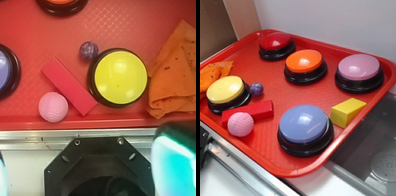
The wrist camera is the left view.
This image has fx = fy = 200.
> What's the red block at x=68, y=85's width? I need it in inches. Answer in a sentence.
Side to side, the width of the red block at x=68, y=85 is about 1.1 inches.
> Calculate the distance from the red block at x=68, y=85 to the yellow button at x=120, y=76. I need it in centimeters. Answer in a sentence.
The distance of the red block at x=68, y=85 from the yellow button at x=120, y=76 is about 7.3 centimeters.
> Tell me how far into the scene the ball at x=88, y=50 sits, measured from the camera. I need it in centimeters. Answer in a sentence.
Looking through the camera, the ball at x=88, y=50 is about 27.8 centimeters away.
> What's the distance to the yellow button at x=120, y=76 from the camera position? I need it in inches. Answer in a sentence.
Measured from the camera, the yellow button at x=120, y=76 is 10.2 inches away.
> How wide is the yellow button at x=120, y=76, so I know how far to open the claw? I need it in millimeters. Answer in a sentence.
The estimated width of the yellow button at x=120, y=76 is 80 millimeters.
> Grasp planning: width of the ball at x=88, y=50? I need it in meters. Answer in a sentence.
The width of the ball at x=88, y=50 is 0.028 meters.
